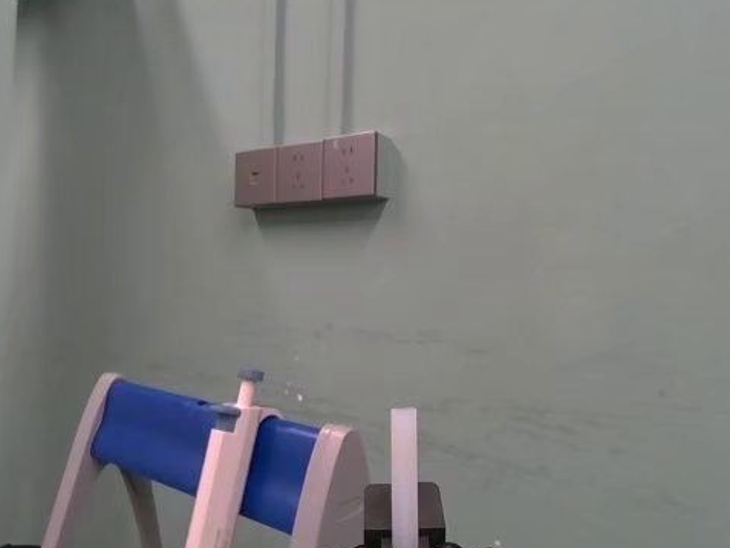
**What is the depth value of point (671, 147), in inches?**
25.0 inches, roughly.

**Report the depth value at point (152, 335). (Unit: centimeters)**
Maybe 109.1 centimeters.

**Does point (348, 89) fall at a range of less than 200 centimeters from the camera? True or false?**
true

